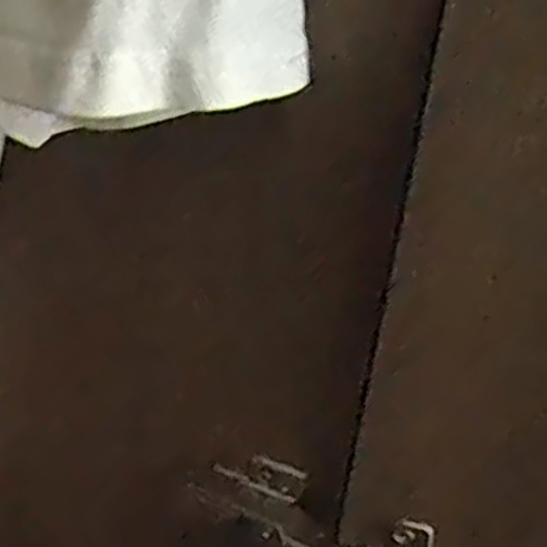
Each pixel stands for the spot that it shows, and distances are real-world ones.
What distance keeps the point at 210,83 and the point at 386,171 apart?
0.098m

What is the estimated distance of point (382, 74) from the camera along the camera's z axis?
0.994ft

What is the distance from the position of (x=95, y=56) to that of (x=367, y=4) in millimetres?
105

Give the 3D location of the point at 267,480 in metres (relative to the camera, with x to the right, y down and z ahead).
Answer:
(-0.003, 0.098, 0.411)

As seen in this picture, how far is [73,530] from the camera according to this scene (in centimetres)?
49.3

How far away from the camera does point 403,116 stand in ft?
1.014

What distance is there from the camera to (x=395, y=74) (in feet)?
0.986

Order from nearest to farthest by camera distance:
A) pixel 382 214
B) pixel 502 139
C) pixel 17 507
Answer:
pixel 502 139, pixel 382 214, pixel 17 507

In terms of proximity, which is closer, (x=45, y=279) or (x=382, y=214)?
(x=382, y=214)

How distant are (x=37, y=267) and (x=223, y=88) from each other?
6.98 inches

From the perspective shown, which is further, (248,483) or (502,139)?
(248,483)

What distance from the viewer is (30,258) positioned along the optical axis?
39.4 centimetres

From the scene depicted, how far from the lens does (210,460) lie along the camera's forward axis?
41.6cm

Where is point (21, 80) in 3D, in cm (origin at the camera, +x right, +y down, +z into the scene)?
(-7.3, -5.6, 24.8)

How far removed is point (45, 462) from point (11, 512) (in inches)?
2.27

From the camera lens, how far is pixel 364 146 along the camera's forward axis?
0.325 metres

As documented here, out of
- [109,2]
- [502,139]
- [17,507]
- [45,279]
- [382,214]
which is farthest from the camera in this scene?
[17,507]

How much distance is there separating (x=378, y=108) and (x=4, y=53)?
0.133 m

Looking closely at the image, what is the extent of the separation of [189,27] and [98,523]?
32.3 centimetres

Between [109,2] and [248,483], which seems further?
[248,483]

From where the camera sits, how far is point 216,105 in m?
0.255

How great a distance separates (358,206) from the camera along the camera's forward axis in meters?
0.340

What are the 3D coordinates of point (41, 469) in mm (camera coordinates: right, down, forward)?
(-127, 107, 475)
